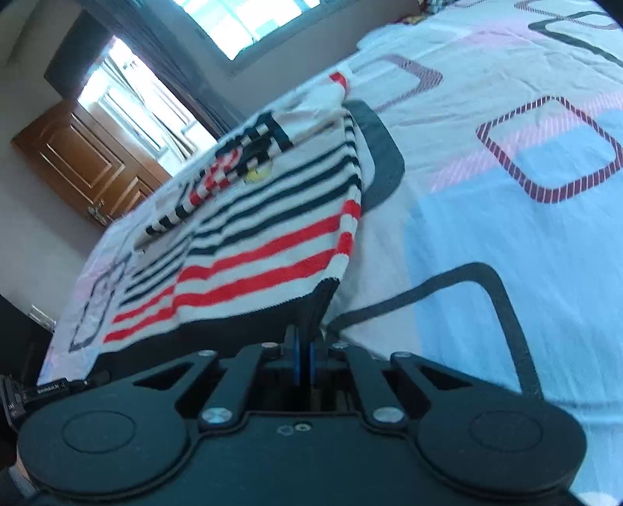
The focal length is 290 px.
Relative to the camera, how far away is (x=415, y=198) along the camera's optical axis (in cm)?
18.5

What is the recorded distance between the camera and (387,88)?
31.9cm

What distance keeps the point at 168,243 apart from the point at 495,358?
0.461 metres

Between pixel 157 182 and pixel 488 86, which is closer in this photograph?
pixel 488 86

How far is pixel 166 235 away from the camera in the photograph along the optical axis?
461mm

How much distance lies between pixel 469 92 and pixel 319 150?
6.92 inches

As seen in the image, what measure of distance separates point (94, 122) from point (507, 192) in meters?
2.841

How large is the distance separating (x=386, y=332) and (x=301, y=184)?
18.1cm

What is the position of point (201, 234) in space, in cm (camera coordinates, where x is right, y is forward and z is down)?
(-13.2, 34.6, -4.0)

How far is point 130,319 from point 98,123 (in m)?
2.530

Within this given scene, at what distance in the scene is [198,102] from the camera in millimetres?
1691

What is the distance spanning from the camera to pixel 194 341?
22.9cm

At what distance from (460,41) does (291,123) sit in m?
0.311

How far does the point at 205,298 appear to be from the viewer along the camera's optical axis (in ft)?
0.836

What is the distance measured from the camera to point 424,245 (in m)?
0.159

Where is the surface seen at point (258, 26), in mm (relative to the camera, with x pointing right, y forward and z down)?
(-342, 1507, -1701)

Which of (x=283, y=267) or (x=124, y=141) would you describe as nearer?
(x=283, y=267)

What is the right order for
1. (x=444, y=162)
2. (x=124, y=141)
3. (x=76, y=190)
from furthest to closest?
(x=124, y=141) → (x=76, y=190) → (x=444, y=162)

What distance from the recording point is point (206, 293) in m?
0.259

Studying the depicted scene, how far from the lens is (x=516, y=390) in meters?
0.088

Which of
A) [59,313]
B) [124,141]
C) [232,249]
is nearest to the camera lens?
[232,249]

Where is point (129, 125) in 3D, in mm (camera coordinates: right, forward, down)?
(-2480, 3139, -1976)
